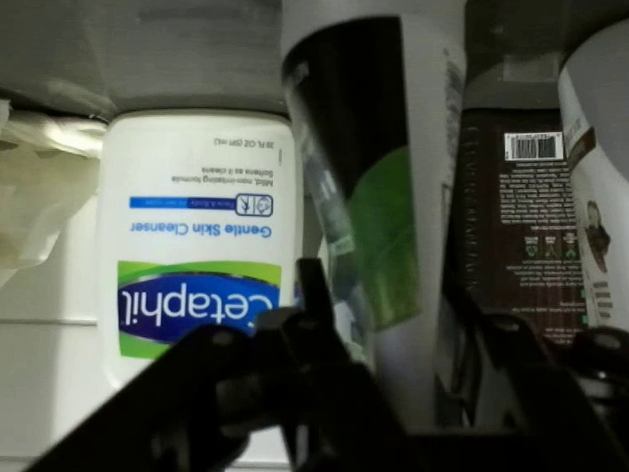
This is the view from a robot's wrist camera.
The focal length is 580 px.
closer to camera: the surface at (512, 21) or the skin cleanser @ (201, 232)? surface at (512, 21)
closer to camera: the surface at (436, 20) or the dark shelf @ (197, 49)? surface at (436, 20)
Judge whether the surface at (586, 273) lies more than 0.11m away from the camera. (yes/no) Yes.
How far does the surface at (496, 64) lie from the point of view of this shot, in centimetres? 23.1
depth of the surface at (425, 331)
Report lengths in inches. 5.0
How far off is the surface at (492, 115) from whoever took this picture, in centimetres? 28.6
